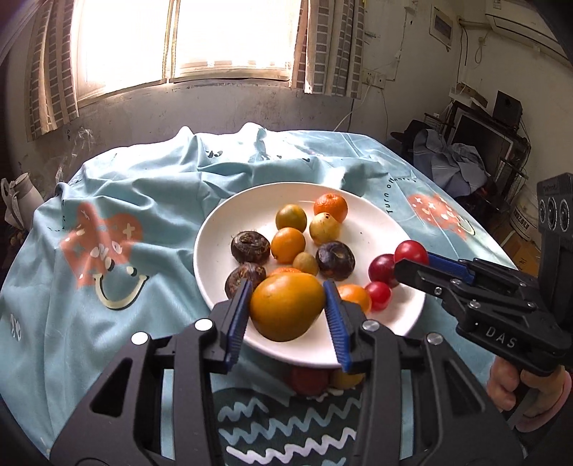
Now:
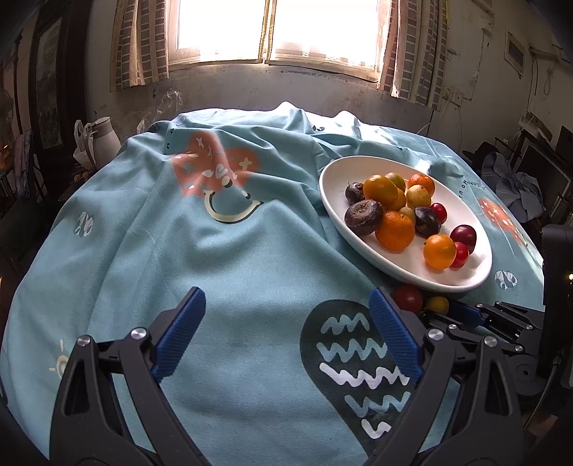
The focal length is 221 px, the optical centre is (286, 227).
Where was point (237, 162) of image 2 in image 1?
[121, 231]
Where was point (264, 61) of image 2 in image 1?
[168, 80]
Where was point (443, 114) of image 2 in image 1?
[365, 99]
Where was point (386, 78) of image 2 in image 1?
[298, 74]
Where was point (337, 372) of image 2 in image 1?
[244, 453]
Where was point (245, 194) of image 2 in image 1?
[131, 270]
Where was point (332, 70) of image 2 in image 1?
[240, 75]
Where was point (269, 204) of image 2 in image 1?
[152, 281]
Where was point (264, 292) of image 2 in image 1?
hidden
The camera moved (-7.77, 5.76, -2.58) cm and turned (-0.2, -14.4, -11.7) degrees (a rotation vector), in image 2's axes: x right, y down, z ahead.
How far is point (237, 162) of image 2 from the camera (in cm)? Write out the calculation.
Match in image 1: (121, 231)
Lens distortion: too large to triangulate
Depth by eye ≈ 29.4 cm
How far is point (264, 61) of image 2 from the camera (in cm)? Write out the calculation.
Match in image 1: (168, 80)
Lens distortion: too large to triangulate
Depth by eye ≈ 76.4 cm
